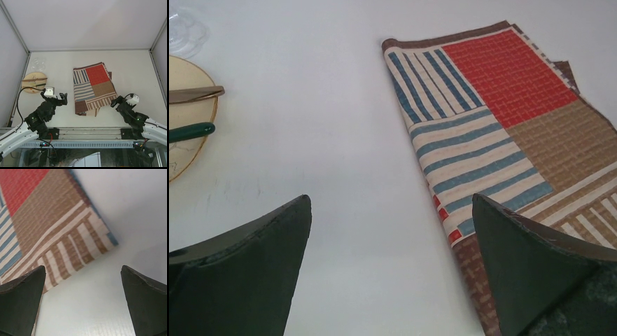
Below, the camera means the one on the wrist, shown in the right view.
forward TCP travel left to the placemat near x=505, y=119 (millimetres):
217
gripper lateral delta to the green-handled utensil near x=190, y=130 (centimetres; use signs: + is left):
20
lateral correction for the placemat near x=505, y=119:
right
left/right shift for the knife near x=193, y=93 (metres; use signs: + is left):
0.22
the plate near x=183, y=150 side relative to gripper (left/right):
left
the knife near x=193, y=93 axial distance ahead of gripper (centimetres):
18
